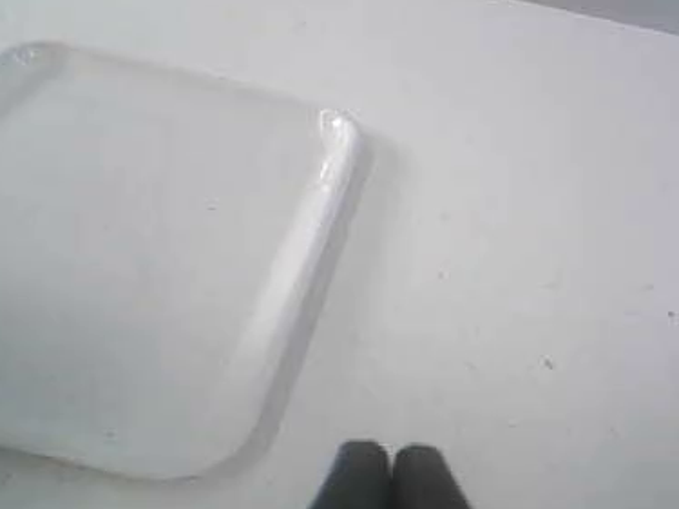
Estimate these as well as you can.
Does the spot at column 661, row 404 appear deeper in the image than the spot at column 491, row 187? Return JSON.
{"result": false}
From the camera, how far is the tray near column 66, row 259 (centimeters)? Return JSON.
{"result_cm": 37.8}
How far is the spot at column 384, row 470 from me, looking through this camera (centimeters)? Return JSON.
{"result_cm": 10.7}
